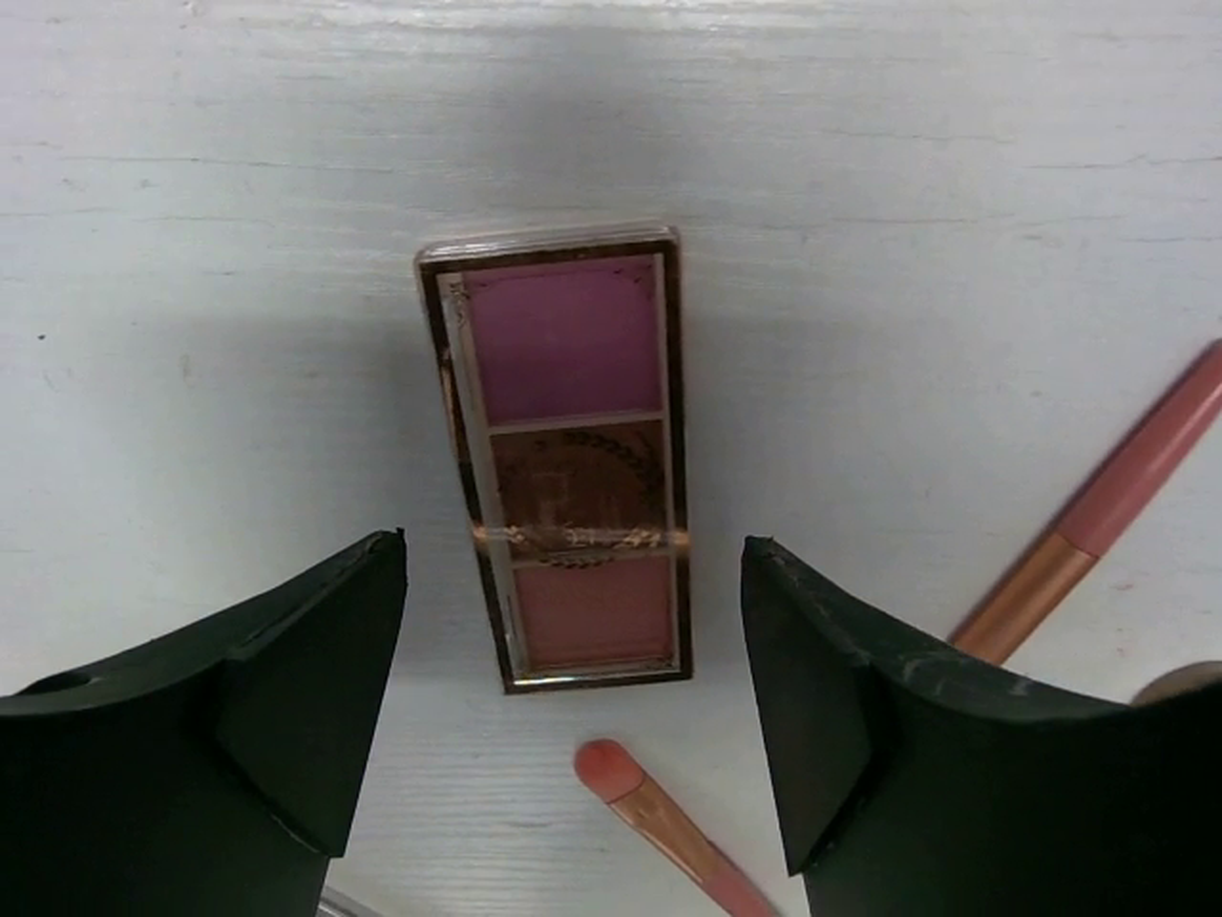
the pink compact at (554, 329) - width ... 4.6 cm.
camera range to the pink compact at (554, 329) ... 14.1 cm.
